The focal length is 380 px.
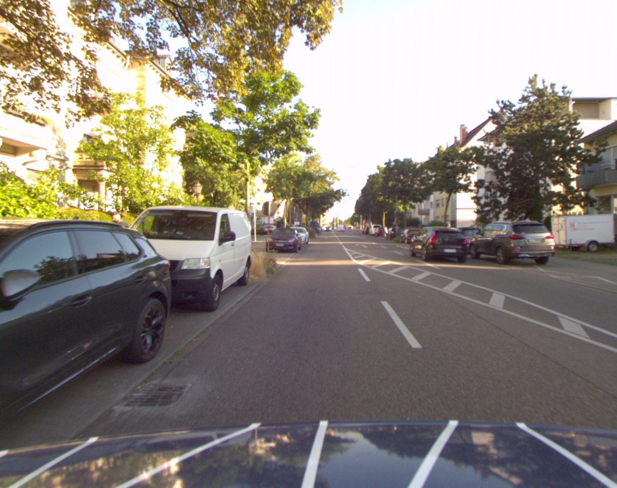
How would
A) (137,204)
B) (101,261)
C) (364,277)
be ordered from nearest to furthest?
(101,261), (364,277), (137,204)

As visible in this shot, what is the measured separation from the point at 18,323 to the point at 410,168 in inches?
1443

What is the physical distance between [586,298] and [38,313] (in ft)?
34.7

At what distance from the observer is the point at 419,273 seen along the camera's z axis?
42.4 feet

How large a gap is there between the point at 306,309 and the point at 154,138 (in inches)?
571

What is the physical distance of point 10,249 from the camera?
9.83 ft

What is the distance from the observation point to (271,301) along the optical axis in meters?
8.68

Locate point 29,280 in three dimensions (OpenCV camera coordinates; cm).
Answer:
(-228, 29, 326)

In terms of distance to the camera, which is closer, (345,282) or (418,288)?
(418,288)

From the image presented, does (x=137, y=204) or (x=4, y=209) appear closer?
(x=4, y=209)

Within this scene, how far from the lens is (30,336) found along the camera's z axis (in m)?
2.79

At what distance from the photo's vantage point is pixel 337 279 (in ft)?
39.2

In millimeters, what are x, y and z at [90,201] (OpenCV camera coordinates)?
(-9313, -1846, 16855)

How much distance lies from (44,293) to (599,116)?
135 feet

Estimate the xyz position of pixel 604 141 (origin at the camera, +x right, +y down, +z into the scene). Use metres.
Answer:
(16.80, -5.82, 20.78)

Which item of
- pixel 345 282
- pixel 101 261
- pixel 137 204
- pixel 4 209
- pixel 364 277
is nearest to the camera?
pixel 101 261

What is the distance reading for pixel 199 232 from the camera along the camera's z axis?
27.2 ft

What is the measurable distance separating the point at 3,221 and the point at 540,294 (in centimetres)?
1229

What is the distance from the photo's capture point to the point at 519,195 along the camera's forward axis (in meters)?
24.7

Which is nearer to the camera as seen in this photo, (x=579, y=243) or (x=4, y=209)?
(x=4, y=209)

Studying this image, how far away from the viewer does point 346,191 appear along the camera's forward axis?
167 ft

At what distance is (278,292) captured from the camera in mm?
9802

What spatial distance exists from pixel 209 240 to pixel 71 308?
490 centimetres
